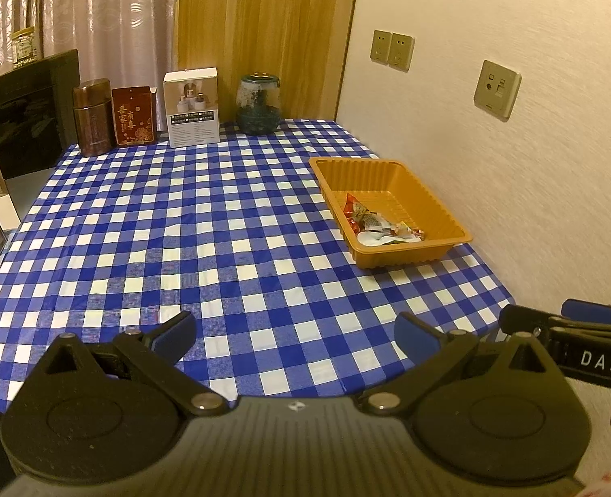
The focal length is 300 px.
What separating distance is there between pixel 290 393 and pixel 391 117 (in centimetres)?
65.9

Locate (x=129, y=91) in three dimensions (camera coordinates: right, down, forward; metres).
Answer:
(-0.427, -0.383, 0.575)

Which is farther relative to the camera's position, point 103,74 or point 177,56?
point 103,74

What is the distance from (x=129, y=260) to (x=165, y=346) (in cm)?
37.0

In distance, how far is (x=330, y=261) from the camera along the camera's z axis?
0.451 meters

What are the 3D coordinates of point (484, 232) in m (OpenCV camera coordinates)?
(0.329, -0.028, 0.485)

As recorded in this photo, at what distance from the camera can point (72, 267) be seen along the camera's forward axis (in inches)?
14.34

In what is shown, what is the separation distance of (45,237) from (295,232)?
45.9 cm

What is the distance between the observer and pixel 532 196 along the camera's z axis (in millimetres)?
377

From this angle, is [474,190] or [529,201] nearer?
[529,201]

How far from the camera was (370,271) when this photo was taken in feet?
1.459

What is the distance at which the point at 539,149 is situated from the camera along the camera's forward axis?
0.345 meters

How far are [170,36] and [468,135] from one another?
150.0 centimetres

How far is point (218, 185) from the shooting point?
580mm

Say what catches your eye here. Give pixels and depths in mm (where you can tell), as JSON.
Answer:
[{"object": "red box", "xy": [135, 116], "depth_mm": 624}, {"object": "brown canister", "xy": [92, 118], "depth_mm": 566}, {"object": "black appliance", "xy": [24, 110]}, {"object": "white box", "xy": [191, 108], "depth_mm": 640}, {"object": "orange plastic tray", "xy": [430, 199], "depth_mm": 517}, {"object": "glass jar", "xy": [258, 104]}]

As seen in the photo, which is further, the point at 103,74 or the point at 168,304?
the point at 103,74

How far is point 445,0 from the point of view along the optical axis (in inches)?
16.10

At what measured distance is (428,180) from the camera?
2.001 feet
